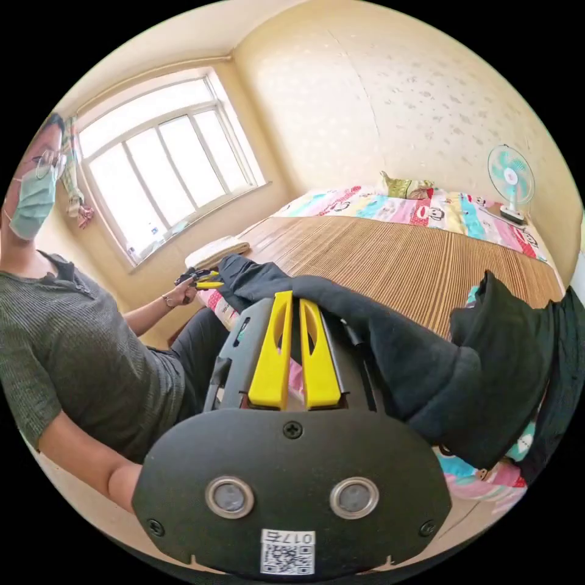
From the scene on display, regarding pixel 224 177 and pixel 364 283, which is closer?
pixel 364 283

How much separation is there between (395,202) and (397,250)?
31.91 inches

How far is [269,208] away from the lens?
2406 millimetres

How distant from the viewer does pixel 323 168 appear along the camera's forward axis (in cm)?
184.9

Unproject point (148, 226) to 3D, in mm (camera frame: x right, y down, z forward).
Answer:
(-1873, -953, 1637)

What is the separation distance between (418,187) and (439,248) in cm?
92.9

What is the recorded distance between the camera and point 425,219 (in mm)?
830

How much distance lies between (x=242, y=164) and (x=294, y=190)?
3.116 feet

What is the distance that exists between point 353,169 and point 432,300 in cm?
191.7

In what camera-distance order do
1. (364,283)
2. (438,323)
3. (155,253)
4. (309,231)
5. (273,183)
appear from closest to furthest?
(438,323) → (364,283) → (309,231) → (155,253) → (273,183)

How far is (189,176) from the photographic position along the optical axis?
5.761 ft

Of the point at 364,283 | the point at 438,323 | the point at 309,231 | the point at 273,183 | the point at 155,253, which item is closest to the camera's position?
the point at 438,323

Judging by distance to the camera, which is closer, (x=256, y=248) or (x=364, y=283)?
(x=364, y=283)

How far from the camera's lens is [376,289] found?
60.9 centimetres

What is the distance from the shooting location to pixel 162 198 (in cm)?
163.4

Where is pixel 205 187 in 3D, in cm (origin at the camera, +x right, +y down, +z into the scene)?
(-124.1, -160.5, 196.2)

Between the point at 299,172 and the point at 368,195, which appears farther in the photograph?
the point at 299,172

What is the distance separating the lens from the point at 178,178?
5.466 feet

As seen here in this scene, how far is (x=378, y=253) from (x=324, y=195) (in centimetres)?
147.5

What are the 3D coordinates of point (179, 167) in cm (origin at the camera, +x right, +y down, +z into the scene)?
(-155.4, -181.8, 161.7)

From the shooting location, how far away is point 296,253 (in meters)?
1.002

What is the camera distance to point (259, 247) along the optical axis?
1.286 meters

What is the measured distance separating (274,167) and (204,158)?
1.094 metres
